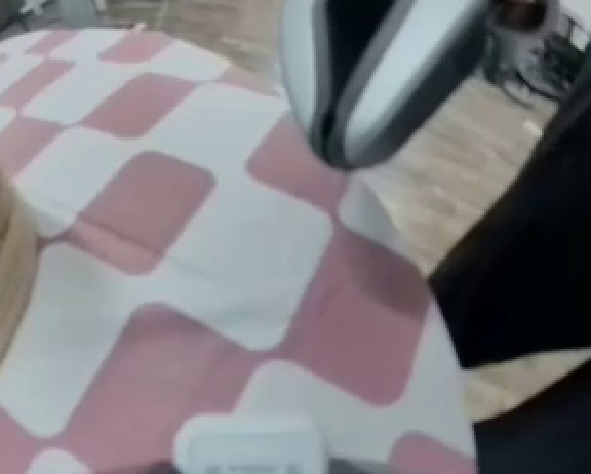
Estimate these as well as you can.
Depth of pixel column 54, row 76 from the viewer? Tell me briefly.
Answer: 250 mm.
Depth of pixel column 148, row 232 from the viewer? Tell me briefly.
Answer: 161 mm.
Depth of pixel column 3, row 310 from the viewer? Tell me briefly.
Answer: 109 mm.
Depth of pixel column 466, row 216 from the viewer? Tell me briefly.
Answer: 1396 mm.
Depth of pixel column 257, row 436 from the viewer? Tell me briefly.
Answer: 84 mm.
